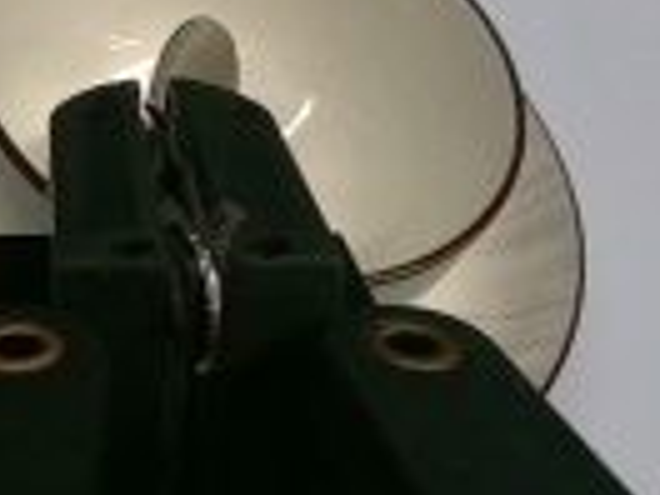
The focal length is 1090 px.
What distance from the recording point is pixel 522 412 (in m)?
0.074

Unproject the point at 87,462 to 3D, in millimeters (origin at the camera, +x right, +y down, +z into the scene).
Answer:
(-14, 13, 64)

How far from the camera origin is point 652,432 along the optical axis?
0.944 feet

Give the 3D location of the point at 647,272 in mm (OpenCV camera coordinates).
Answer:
(80, 5, 319)

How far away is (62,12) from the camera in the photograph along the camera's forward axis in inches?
9.31

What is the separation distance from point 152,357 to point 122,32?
0.180 m

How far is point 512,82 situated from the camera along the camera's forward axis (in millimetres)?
234

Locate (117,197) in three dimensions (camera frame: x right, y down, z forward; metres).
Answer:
(-0.018, -0.004, 0.092)

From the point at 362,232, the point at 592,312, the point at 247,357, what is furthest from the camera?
the point at 592,312

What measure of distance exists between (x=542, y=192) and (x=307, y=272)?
0.202m

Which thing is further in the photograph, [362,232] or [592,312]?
[592,312]

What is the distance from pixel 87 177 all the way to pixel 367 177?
0.159 metres

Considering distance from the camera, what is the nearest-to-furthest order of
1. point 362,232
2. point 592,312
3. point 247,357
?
point 247,357
point 362,232
point 592,312

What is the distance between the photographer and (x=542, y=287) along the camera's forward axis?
26.5 centimetres

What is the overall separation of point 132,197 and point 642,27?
1.055ft

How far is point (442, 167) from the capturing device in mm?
237

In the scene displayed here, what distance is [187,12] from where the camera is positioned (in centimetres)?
25.7

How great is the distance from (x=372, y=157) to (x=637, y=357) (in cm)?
9.2

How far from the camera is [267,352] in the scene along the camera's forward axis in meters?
0.086

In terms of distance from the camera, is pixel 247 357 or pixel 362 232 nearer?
pixel 247 357

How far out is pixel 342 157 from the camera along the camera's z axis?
257mm

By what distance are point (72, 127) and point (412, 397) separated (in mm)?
52
